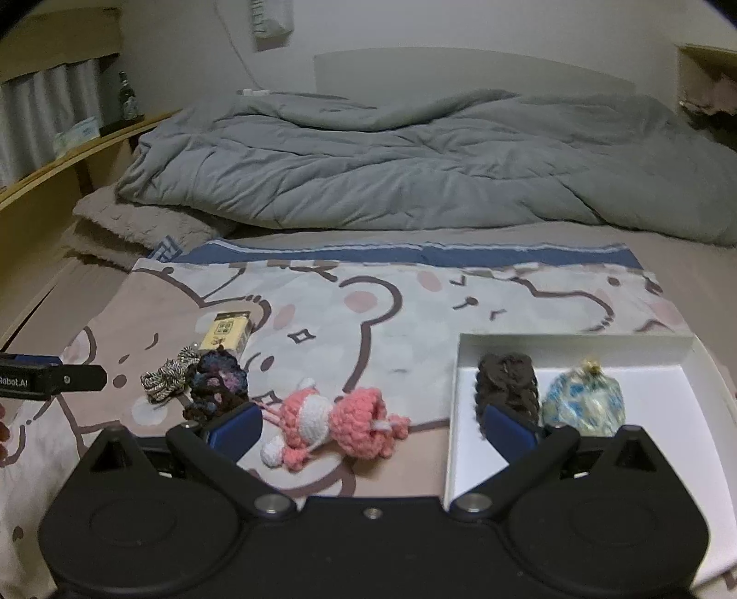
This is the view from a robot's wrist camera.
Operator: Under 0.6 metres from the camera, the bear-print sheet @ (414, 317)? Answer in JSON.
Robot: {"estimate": true}
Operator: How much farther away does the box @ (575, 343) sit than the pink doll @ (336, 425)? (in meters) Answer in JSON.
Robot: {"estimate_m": 0.055}
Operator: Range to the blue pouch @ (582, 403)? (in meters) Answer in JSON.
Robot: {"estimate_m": 0.267}
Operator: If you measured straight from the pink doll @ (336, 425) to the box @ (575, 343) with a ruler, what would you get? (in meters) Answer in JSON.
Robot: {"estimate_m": 0.257}
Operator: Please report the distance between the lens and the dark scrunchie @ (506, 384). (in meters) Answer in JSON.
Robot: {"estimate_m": 0.284}
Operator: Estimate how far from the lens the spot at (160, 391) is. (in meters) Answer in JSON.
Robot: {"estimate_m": 0.343}
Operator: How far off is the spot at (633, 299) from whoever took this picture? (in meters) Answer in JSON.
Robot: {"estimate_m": 0.399}
